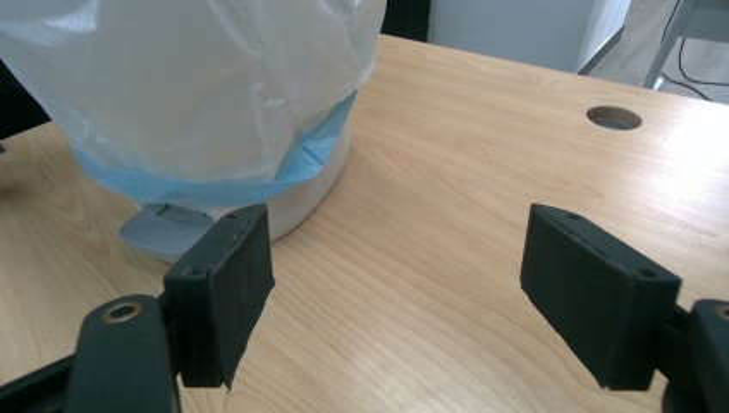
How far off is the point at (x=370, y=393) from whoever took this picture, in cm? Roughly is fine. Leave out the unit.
20
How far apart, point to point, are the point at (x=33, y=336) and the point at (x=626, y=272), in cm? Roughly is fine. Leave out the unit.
32
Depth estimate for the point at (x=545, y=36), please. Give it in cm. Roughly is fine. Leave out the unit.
159
